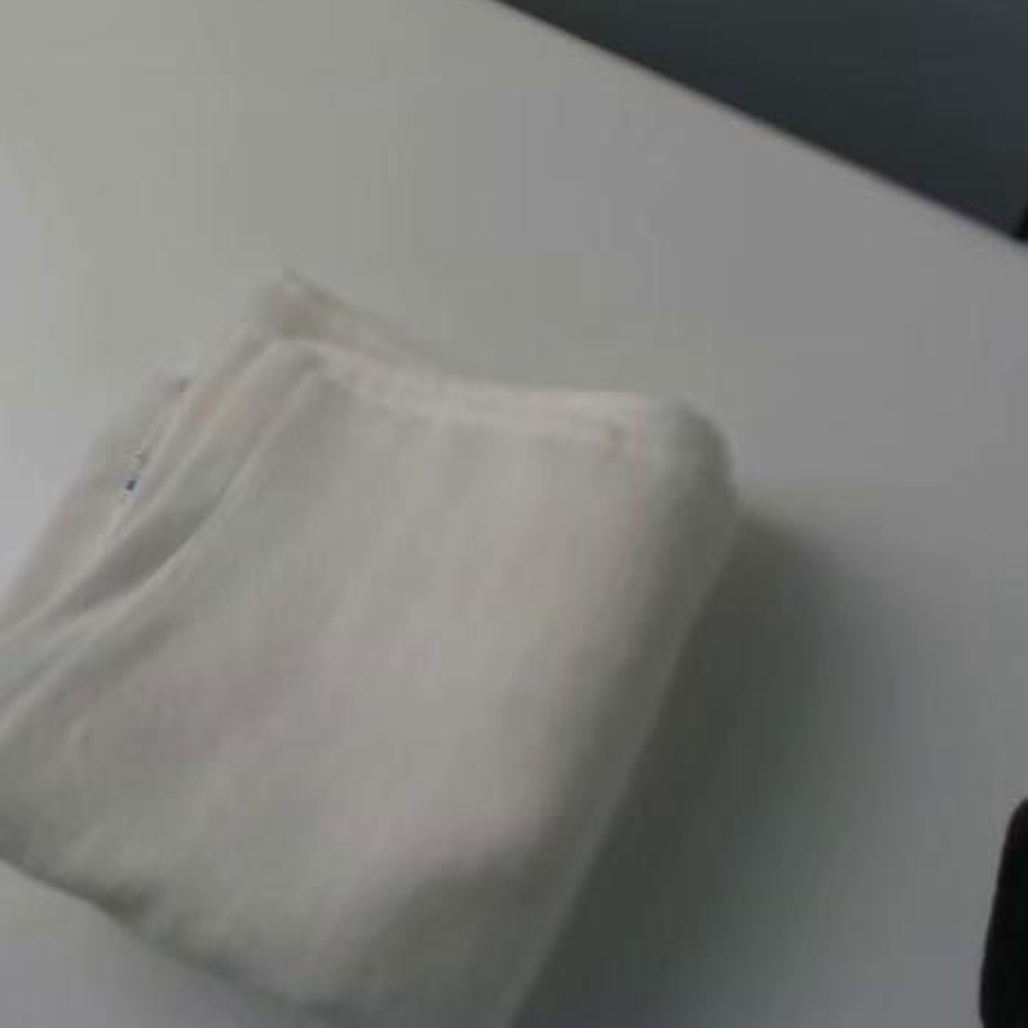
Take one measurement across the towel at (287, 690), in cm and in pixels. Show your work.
Physical size ~ 19.2 cm
Edge pixels: (170, 952), (438, 356)
Size in the image = sqrt((438 - 170)**2 + (952 - 356)**2) = 653 px
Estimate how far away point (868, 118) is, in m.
0.504
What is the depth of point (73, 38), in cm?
48.8
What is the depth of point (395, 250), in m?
0.437
